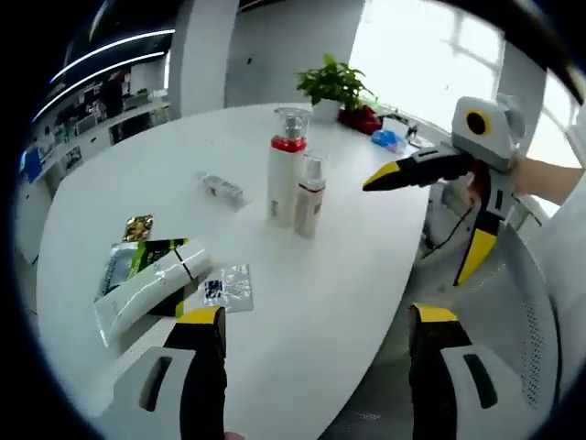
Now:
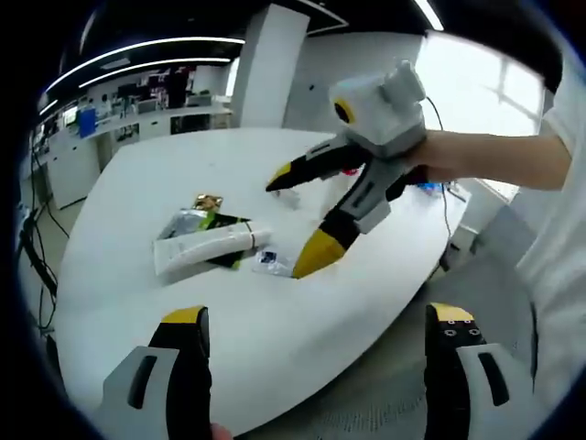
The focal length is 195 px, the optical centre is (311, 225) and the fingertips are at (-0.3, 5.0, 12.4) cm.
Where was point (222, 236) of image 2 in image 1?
[151, 280]
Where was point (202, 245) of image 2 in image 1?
[134, 297]
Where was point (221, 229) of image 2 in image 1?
[150, 268]
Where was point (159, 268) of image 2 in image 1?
[105, 338]
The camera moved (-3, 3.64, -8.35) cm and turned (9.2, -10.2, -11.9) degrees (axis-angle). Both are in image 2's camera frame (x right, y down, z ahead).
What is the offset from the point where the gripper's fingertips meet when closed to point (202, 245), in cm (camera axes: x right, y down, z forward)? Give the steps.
In image 1: (134, 297)
Lens distortion: too large to triangulate
Depth by eye: about 23.8 cm
Right of the camera: about -15.0 cm
Down from the camera: about 2.7 cm
From the fingertips = (right, down, depth) - fingertips = (-15.0, 2.7, 23.8) - (-0.3, 5.0, 12.4) = (-14.7, -2.3, 11.4) cm
Between the fingers? no
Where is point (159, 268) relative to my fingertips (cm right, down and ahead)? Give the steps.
In image 1: (105, 338)
Lens distortion: too large to triangulate
Depth by eye: about 19.5 cm
Right of the camera: about -20.1 cm
Down from the camera: about 5.6 cm
From the fingertips = (right, down, depth) - fingertips = (-20.1, 5.6, 19.5) - (-0.3, 5.0, 12.4) = (-19.8, 0.6, 7.1) cm
Between the fingers? no
